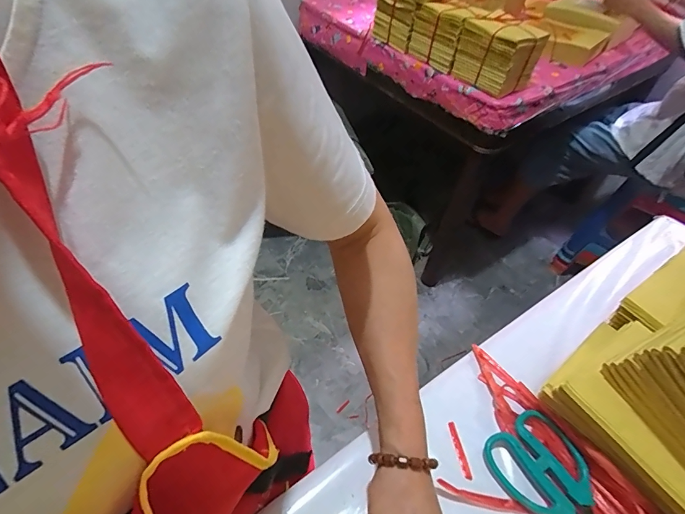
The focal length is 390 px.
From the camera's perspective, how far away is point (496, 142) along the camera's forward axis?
3.541 feet

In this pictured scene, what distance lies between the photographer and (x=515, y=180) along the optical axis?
1768 millimetres

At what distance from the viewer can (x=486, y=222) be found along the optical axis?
2026 millimetres

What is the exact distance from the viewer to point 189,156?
162 mm

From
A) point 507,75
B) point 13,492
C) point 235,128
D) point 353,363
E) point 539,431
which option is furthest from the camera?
point 353,363

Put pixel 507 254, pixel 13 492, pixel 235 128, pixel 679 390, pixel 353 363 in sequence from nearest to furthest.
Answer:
pixel 13 492 < pixel 235 128 < pixel 679 390 < pixel 353 363 < pixel 507 254

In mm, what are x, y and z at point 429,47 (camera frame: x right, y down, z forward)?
(245, -593, 1117)

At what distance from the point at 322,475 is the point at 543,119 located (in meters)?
1.447

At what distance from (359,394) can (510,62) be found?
1.056m

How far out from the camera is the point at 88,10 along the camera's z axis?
13.0cm

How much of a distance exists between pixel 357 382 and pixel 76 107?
1321 millimetres

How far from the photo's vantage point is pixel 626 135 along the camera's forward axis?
50.84 inches

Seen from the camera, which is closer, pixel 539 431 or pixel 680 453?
pixel 680 453

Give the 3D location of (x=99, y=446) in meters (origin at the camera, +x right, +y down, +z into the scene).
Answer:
(-0.089, 0.069, 0.137)

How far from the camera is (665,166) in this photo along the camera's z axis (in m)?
1.237

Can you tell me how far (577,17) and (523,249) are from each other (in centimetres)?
92.9

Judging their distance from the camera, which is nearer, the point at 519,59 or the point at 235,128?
the point at 235,128

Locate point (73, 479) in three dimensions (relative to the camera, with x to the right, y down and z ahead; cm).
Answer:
(-9.6, 7.9, 13.4)

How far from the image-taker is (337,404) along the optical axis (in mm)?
1295

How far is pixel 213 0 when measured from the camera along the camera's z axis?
0.504 feet

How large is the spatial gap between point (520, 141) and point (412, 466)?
1574 mm

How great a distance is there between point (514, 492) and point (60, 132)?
42.2 centimetres

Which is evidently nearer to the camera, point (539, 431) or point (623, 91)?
point (539, 431)
